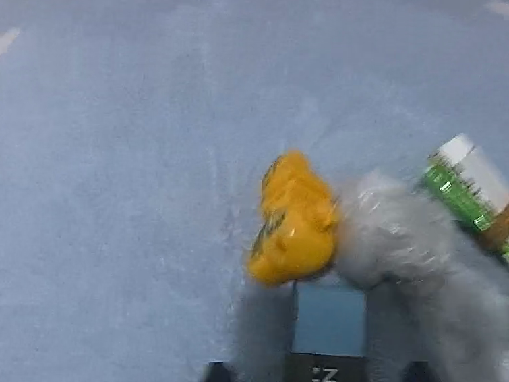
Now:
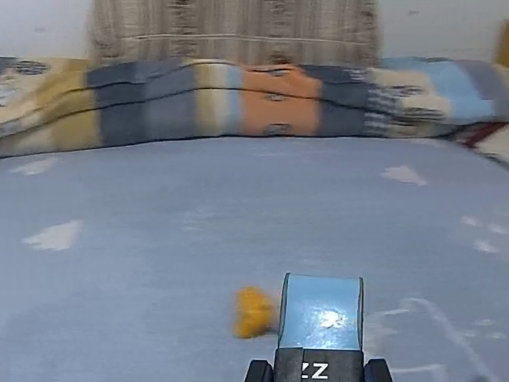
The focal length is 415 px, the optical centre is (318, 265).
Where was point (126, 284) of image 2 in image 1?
[43, 139]
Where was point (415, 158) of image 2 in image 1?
out of view
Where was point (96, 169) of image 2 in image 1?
out of view
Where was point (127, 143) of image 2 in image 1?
out of view
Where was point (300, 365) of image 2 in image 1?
moved
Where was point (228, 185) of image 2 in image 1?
out of view
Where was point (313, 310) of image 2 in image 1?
moved
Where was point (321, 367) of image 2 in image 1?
moved
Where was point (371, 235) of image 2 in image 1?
[495, 88]
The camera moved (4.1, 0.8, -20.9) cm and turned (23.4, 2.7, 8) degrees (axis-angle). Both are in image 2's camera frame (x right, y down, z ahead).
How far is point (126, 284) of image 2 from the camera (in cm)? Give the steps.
Match in image 1: (43, 139)
Lens distortion: too large to triangulate
Estimated depth: about 38.0 cm
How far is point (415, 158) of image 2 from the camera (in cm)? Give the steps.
Match in image 1: out of view, so can't triangulate
Estimated depth: about 84.6 cm
